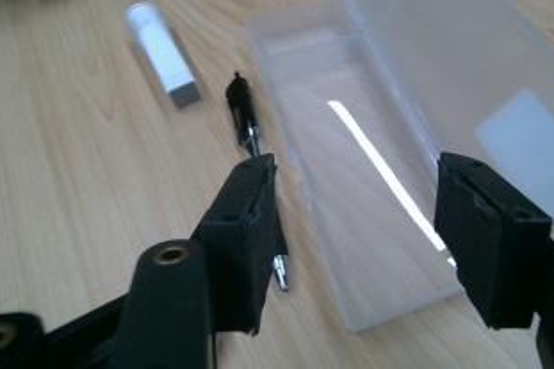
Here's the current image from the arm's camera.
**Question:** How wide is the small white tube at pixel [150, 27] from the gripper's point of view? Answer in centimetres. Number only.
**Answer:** 1.8

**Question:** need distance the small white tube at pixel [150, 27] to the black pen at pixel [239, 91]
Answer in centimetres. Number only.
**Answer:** 8.2

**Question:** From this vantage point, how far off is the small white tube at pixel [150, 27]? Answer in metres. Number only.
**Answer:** 0.264

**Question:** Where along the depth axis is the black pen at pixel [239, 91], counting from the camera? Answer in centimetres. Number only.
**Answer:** 24.7

